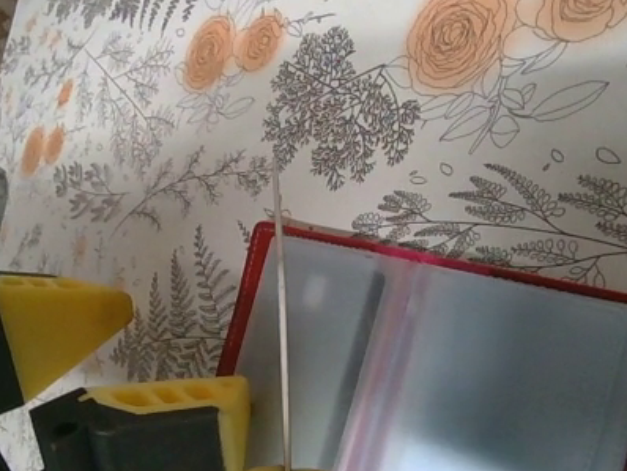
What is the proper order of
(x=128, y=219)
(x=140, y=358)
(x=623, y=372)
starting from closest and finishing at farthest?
(x=623, y=372)
(x=140, y=358)
(x=128, y=219)

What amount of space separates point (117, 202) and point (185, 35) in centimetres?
9.8

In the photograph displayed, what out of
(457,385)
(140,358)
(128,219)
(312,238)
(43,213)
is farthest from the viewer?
(43,213)

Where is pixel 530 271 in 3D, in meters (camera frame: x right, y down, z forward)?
(0.058, 0.010, 0.169)

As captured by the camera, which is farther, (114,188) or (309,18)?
(114,188)

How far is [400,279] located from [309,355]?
4.4 cm

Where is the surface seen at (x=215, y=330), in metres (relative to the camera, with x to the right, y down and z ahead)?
(-0.042, 0.040, 0.257)

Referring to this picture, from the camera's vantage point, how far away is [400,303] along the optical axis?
0.194 m

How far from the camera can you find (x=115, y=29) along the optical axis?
15.61 inches

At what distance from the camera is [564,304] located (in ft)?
0.525

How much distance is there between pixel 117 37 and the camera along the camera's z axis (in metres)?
0.392

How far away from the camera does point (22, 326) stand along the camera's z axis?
25.0cm

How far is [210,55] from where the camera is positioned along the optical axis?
0.309 m

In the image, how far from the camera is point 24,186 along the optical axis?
1.480ft

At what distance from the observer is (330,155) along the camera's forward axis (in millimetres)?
233

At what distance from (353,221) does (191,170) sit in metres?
0.111

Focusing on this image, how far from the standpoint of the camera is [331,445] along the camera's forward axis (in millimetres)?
199

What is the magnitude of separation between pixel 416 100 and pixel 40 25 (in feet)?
1.372

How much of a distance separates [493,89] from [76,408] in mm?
152

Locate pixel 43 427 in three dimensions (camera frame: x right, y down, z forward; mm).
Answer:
(-69, 49, 152)

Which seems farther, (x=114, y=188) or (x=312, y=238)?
(x=114, y=188)

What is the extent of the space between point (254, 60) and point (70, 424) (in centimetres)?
18.3

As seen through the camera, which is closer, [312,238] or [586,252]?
[586,252]
